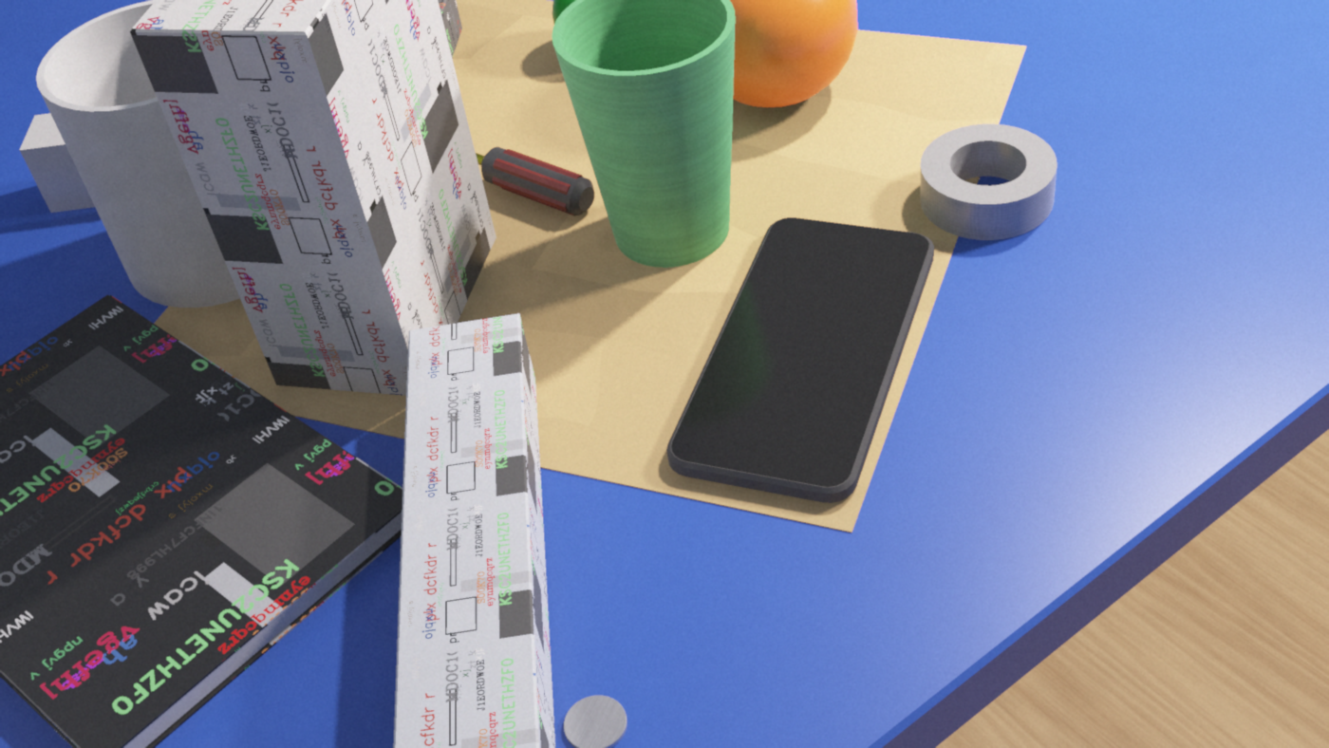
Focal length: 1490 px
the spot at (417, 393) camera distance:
544 millimeters.
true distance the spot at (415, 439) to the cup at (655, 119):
155 millimeters.
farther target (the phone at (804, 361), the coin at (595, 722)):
The phone.
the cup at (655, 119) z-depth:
572 millimeters.
